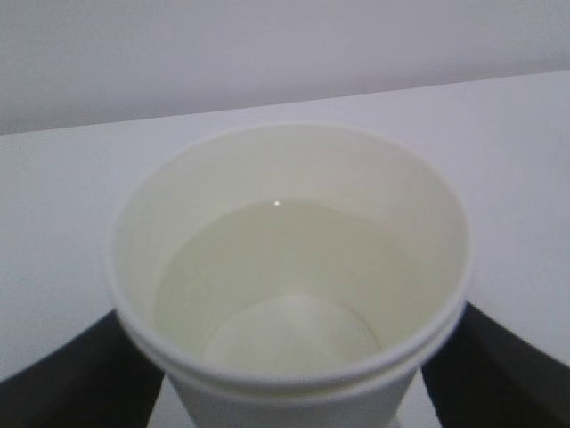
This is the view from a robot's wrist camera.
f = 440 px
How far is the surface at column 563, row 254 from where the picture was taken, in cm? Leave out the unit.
19.6

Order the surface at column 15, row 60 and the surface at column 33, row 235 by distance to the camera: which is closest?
surface at column 33, row 235

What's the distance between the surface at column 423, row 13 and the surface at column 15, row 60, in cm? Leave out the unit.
29.2

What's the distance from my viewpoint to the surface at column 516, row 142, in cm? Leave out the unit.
27.7

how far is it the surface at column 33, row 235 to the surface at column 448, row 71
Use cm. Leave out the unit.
33.3

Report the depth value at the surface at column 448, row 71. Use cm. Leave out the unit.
37.7

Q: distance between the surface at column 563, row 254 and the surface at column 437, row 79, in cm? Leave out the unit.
22.5

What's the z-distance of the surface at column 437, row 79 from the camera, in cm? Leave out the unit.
38.0

